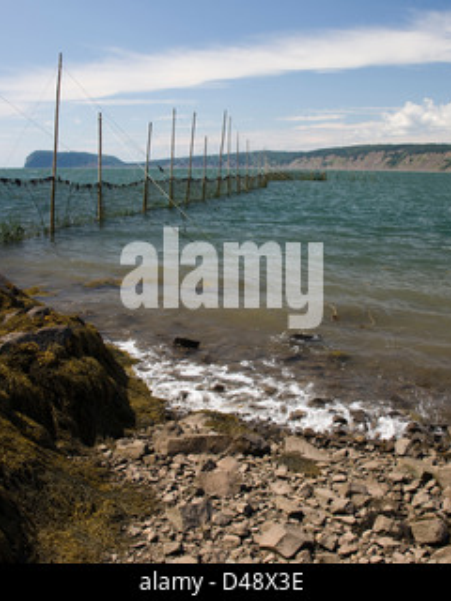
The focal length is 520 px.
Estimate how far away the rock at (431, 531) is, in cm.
443.4
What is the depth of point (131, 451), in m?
5.684
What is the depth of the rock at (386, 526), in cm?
452.1
